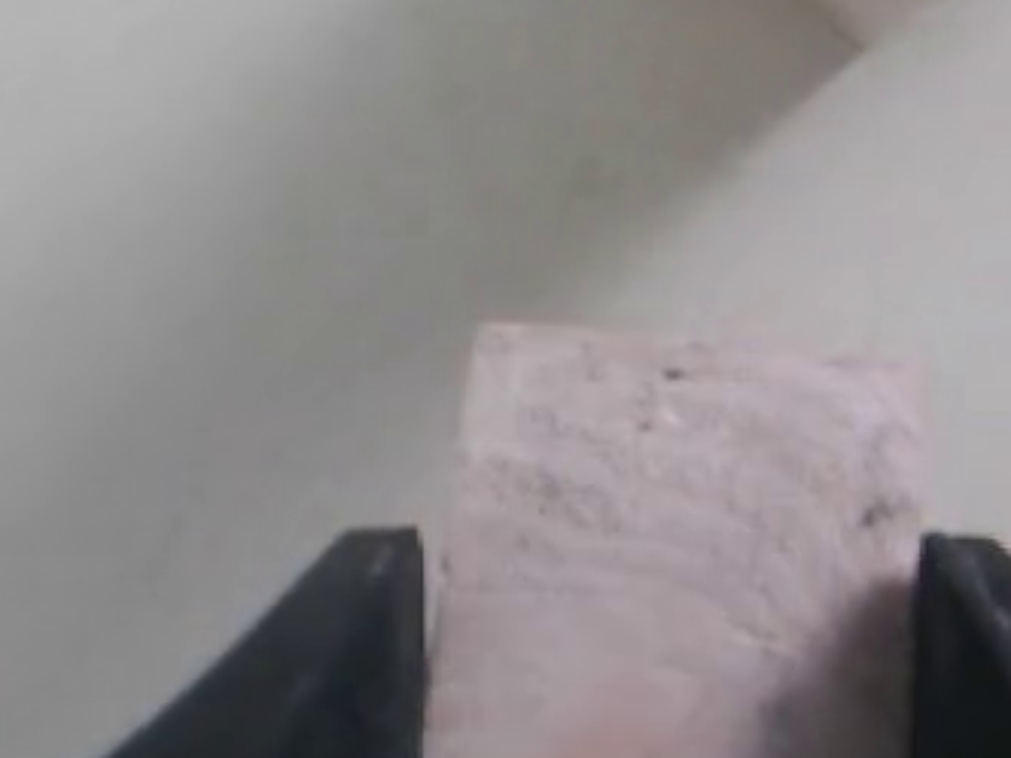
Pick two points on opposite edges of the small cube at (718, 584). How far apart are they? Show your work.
True size ~ 3.7 cm
Edges: (448, 560), (908, 602)
Size in pixels = sqrt((908 - 448)**2 + (602 - 560)**2) = 462 px
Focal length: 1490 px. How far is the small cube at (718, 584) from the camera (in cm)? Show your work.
Distance from the camera = focal length * true size / size in pixels = 1490 * 3.7 / 462 = 11.9 cm
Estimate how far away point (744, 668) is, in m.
0.093
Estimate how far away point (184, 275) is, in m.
0.285
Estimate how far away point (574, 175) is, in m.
0.290
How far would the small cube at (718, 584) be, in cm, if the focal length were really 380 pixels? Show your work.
Distance from the camera = focal length * true size / size in pixels = 380 * 3.7 / 462 = 3.0 cm
